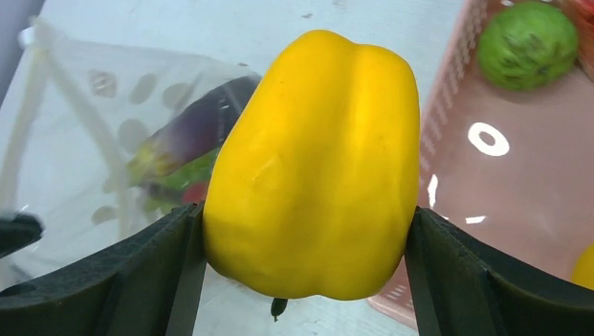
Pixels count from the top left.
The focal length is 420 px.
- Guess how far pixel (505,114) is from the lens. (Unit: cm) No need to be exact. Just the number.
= 36
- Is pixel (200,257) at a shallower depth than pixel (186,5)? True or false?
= true
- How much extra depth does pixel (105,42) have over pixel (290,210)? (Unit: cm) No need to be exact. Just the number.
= 47
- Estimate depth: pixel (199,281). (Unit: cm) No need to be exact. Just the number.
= 13
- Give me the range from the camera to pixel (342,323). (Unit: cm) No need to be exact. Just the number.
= 39
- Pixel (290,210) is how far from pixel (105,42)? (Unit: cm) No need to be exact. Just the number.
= 57
